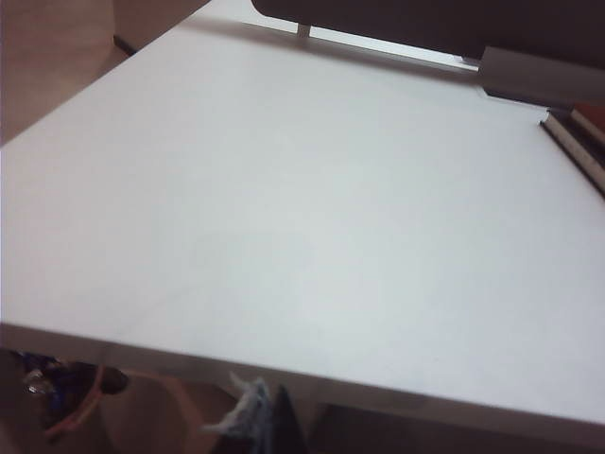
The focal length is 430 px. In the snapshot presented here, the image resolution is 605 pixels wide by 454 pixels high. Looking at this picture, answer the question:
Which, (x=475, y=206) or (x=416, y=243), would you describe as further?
(x=475, y=206)

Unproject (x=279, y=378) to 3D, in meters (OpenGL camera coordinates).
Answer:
(-0.017, -0.084, -0.239)

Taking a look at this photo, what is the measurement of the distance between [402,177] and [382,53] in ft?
1.423

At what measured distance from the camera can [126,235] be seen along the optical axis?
0.299 m

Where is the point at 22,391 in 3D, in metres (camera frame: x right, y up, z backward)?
(-0.199, -0.113, -0.297)

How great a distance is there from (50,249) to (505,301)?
1.023ft

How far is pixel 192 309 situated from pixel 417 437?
2.973 ft

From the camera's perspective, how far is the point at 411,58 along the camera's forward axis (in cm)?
78.3

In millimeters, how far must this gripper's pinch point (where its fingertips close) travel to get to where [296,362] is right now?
151

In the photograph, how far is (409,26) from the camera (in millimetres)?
746

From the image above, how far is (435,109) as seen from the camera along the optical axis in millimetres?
598

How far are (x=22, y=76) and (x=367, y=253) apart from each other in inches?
98.07

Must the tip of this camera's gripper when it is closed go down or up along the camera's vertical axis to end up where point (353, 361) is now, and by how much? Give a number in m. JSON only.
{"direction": "down", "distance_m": 0.039}

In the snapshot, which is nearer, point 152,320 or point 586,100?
point 152,320

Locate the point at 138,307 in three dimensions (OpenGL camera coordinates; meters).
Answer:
(-0.101, -0.047, -0.254)

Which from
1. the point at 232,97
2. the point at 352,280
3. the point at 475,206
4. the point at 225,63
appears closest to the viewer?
the point at 352,280

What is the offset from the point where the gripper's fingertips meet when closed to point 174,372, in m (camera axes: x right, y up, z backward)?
(-0.066, -0.042, -0.144)

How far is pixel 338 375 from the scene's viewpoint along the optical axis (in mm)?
239

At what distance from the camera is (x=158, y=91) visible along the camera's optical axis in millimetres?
493

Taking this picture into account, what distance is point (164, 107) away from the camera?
46.4 centimetres

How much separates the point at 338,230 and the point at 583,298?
19.2 cm

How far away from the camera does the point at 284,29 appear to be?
0.789 meters

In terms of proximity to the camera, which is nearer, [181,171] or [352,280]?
[352,280]

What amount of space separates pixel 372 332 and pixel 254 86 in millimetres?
395

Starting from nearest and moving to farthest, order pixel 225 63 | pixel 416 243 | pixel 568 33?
pixel 416 243
pixel 225 63
pixel 568 33

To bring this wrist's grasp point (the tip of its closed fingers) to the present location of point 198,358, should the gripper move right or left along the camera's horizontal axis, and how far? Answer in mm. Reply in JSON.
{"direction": "left", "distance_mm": 52}

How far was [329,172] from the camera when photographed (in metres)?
0.414
